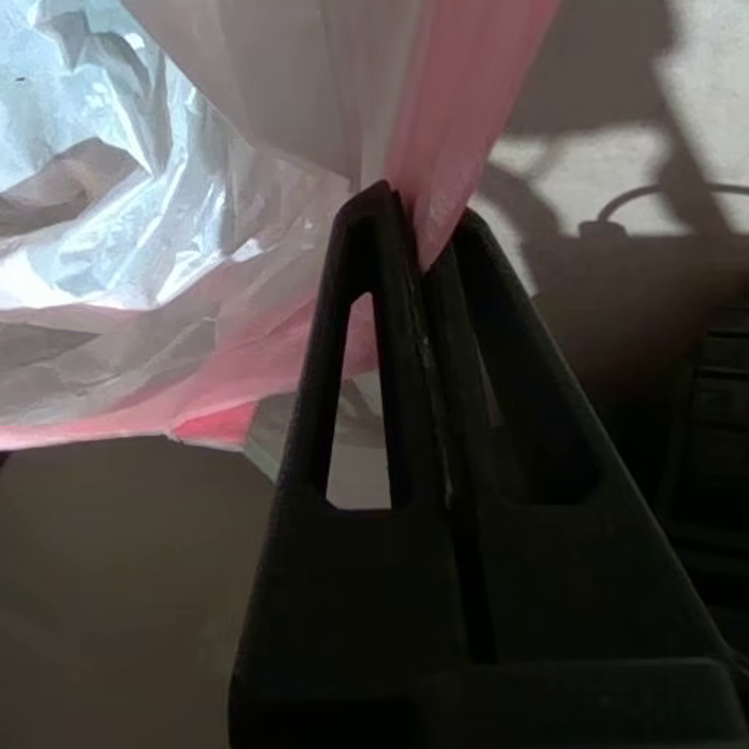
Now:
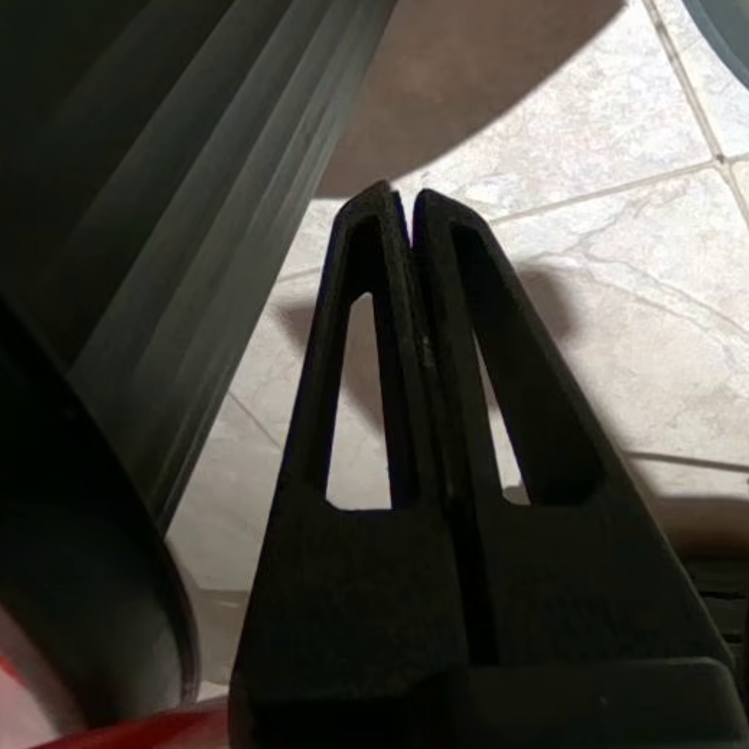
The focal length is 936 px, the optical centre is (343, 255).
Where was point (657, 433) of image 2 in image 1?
[748, 163]
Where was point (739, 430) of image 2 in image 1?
out of view
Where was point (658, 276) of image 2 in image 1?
out of view
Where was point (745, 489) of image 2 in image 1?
out of view
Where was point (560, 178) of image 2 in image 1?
out of view
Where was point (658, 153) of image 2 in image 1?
out of view
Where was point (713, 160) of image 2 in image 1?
out of view
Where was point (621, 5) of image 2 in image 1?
out of view
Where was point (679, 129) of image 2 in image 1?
out of view
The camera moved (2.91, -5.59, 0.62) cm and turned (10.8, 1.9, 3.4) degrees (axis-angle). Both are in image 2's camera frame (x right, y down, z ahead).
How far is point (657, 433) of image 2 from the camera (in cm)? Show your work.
In image 1: (748, 163)
Lens distortion: small
With the camera's turn undone = (748, 163) rotated by (-10.8, -1.9, -3.4) degrees = (710, 317)
Disparity in y = 317 − 433 = -116 px
Pixels from centre = 317 − 255 = 62 px
Depth = (focal length × move down − pixels from centre × move ahead) ÷ disparity = (936 × (-5.59) − 62 × 0.62) ÷ (-116) = (-5232.24 − 38.44) ÷ (-116) = -5270.68 ÷ (-116) = 45.4 cm
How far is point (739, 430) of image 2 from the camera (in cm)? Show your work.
In image 1: out of view, so can't triangulate
Depth by eye ≈ 43.4 cm
